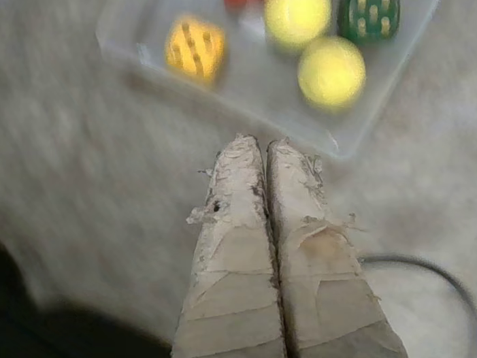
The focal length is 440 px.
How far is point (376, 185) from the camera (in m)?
0.494
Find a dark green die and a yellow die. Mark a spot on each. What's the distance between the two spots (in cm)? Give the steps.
Dark green die: at (370, 0), depth ≈ 39.9 cm
Yellow die: at (194, 51), depth ≈ 42.2 cm
Difference across the image ≈ 16.8 cm
Depth difference = 42.2 - 39.9 = 2.3 cm
Distance = √(difference across the image² + depth difference²) = √(16.8² + 2.3²) = 17.0 cm
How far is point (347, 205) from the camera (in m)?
0.501
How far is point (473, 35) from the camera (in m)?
0.452
